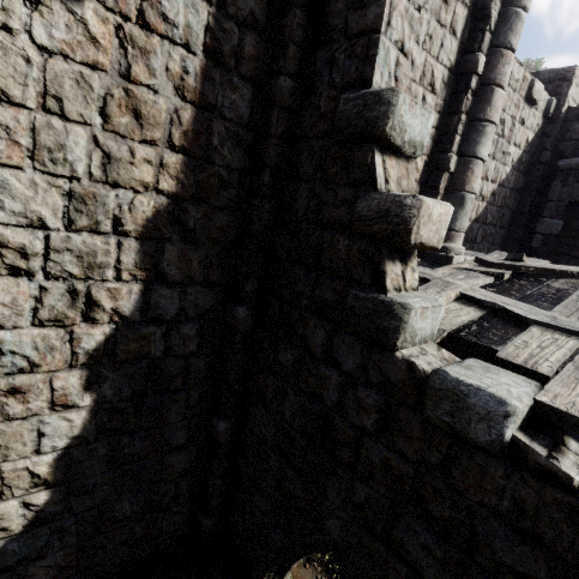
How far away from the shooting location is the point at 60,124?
3231 millimetres

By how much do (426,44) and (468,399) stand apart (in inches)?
233

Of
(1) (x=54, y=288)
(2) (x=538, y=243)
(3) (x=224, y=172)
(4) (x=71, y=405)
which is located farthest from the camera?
(2) (x=538, y=243)

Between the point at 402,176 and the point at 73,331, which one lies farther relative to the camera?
the point at 402,176

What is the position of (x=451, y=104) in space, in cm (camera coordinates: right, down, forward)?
(290, -333, 753)

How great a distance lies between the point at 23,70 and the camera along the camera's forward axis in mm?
2973

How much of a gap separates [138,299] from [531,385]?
3.86 metres

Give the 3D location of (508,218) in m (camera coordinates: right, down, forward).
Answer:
(5.89, -1.86, 11.13)

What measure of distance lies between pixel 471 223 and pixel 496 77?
3.19 m

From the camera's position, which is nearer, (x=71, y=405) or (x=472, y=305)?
(x=71, y=405)

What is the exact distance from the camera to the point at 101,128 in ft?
11.4

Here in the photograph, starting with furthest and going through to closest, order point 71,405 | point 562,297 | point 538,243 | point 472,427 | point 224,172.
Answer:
point 538,243 > point 562,297 > point 224,172 > point 71,405 > point 472,427

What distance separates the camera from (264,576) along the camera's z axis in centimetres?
496

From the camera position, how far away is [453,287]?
5655 millimetres

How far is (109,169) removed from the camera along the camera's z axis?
360 cm

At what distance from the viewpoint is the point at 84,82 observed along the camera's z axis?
3292 mm

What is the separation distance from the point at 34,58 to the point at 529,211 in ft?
38.6

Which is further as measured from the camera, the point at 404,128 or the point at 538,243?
the point at 538,243

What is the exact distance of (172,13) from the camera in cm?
369

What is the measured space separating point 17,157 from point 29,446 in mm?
2798

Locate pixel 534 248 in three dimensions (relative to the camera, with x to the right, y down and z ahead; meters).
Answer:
(6.48, -1.03, 10.97)

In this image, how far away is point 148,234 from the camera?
4017 millimetres

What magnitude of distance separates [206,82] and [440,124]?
505 centimetres
